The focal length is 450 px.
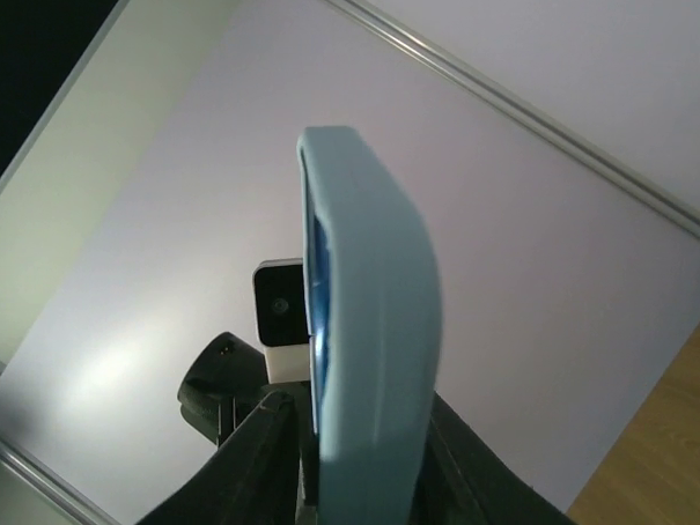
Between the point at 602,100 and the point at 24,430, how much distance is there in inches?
44.63

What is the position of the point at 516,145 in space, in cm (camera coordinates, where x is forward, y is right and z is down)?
(76.8, 28.4, -20.0)

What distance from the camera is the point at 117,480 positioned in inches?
32.40

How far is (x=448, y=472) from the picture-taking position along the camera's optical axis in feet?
0.20

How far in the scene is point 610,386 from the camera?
74.5cm

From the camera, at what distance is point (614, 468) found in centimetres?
66.0

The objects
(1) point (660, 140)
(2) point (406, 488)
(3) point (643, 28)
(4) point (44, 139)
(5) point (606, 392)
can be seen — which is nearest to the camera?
(2) point (406, 488)

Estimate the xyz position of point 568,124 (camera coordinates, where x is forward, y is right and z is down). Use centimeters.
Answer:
(73.7, 35.9, -22.7)

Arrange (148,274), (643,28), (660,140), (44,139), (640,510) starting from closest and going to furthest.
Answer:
(643,28) < (640,510) < (660,140) < (148,274) < (44,139)

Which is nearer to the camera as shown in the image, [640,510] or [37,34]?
[640,510]

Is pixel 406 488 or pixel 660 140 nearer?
pixel 406 488

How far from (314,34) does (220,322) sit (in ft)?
1.78

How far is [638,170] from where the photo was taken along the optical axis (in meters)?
0.72

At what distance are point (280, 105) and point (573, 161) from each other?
1.690ft

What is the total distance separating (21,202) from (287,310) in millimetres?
917

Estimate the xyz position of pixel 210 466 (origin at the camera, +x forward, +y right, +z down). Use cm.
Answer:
(6.4, -2.0, 2.9)

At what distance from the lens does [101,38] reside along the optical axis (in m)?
0.87

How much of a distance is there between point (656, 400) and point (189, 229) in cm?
80.6

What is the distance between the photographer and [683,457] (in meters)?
0.57

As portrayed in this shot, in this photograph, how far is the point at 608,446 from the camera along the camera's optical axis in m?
0.74

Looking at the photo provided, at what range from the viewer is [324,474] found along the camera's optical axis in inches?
2.49

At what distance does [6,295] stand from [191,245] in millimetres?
415

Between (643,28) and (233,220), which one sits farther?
(233,220)
